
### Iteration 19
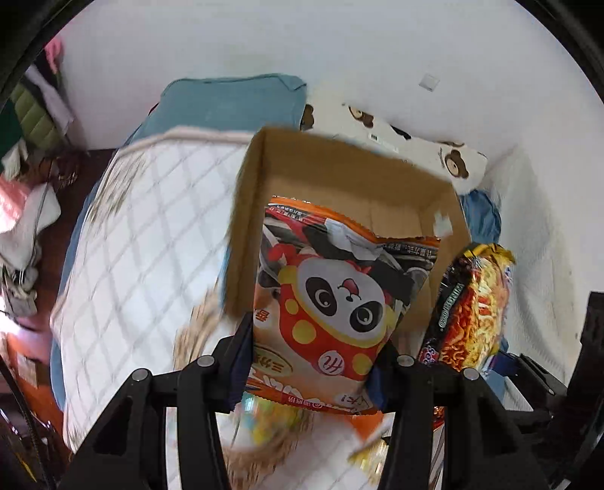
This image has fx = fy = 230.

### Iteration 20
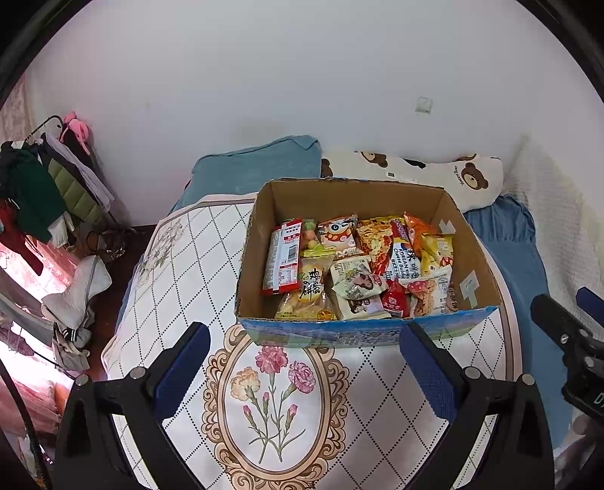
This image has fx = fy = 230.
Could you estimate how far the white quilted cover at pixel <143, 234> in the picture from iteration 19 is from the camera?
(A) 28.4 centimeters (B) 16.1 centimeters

A

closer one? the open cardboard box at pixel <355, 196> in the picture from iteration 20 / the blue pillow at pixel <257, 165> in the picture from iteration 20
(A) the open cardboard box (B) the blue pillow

A

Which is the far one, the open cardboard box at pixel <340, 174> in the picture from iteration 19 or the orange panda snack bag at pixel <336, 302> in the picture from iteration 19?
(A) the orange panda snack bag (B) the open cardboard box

B

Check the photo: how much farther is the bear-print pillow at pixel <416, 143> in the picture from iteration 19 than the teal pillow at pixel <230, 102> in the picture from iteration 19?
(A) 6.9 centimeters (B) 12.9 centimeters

B

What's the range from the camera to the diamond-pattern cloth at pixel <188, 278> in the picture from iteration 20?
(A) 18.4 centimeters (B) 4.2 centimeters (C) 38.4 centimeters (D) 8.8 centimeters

C

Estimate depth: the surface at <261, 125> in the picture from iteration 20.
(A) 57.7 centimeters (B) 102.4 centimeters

B

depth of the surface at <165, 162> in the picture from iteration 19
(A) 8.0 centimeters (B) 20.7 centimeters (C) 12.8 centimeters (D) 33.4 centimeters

D

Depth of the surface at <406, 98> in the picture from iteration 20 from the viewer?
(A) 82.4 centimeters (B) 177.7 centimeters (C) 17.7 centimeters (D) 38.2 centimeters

A

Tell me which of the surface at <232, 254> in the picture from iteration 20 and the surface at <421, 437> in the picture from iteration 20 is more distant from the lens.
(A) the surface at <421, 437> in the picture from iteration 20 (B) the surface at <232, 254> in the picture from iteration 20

B

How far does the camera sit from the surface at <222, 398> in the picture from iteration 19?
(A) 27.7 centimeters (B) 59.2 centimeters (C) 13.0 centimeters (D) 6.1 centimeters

D

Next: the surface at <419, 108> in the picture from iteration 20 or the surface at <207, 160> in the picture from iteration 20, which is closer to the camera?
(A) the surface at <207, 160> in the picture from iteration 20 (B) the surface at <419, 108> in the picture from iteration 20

B

